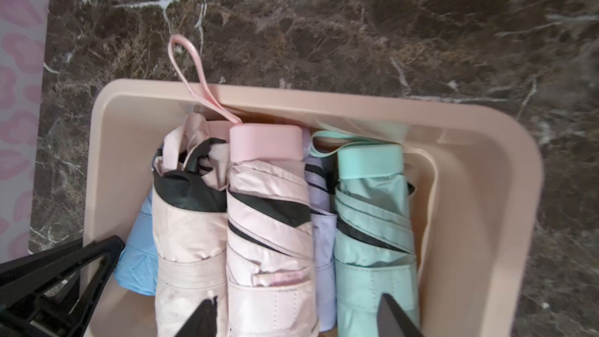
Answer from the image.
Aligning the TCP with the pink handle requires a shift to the left.
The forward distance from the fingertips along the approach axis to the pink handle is 10.6cm.
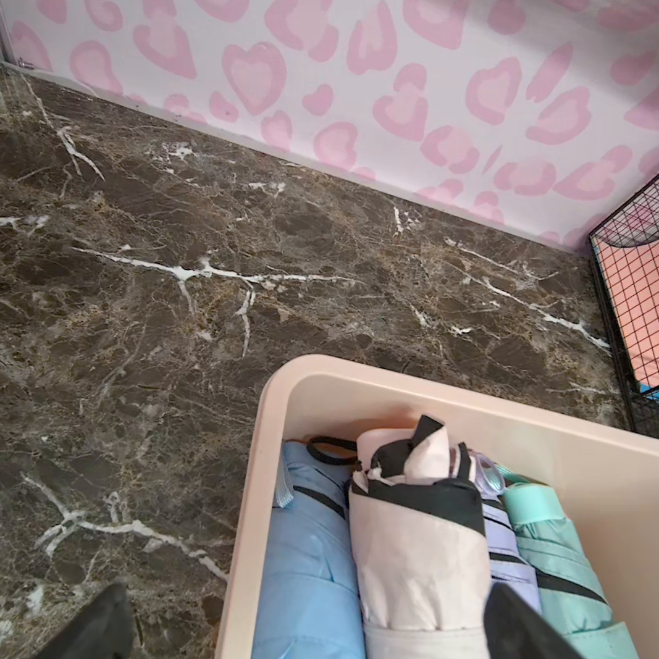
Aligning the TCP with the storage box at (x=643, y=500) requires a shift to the right.
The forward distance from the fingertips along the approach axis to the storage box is 16.0cm.
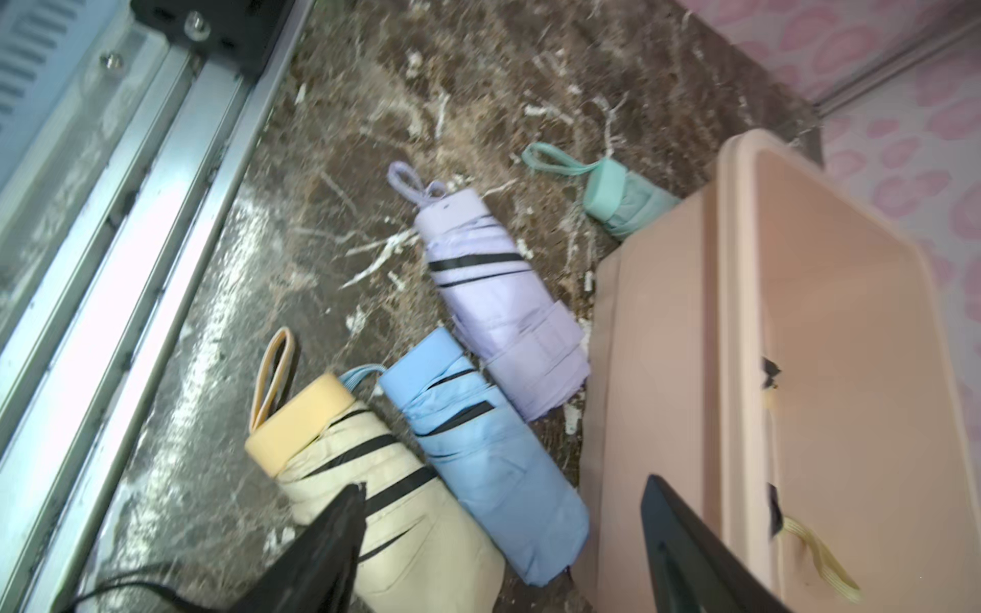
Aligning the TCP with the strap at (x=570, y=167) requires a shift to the right.
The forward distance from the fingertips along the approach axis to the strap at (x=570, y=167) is 27.7cm.
